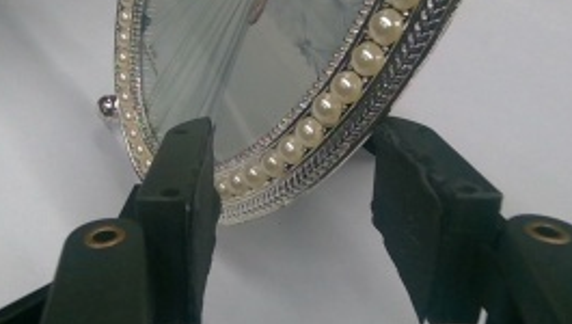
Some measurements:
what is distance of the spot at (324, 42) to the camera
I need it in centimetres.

9.5 centimetres

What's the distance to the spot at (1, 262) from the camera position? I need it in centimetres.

16.1 centimetres

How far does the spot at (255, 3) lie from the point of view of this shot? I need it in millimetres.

120 millimetres

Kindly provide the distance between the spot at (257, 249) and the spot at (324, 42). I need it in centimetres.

10.9 centimetres

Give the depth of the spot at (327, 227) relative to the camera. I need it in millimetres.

197 millimetres

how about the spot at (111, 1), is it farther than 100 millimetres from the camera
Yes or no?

yes

